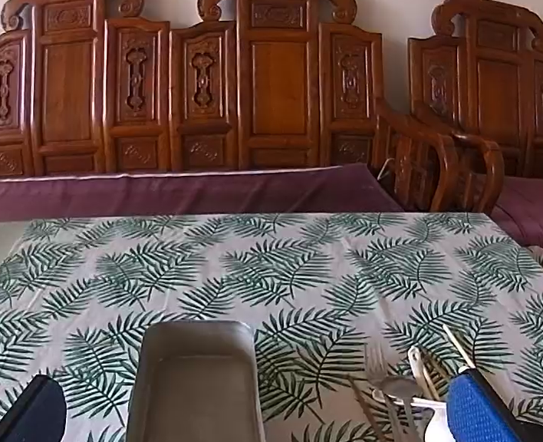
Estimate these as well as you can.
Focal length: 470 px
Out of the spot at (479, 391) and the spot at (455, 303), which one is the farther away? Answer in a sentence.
Out of the spot at (479, 391) and the spot at (455, 303), the one further from the camera is the spot at (455, 303).
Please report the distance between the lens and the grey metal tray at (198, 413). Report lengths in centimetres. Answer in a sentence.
The grey metal tray at (198, 413) appears at a camera distance of 46.4 centimetres.
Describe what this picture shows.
A table with a patterned cloth holds an empty tray and some utensils, with carved wooden furniture behind it and parts of a gripper at the lower edges.
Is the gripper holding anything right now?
No, the gripper doesn't appear to be holding anything.
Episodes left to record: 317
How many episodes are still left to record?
317 episodes
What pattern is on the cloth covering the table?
It has green, fern-like leaves on a pale background.
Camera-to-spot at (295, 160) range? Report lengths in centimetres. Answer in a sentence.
Relative to the camera, the spot at (295, 160) sits at a depth of 155.8 centimetres.
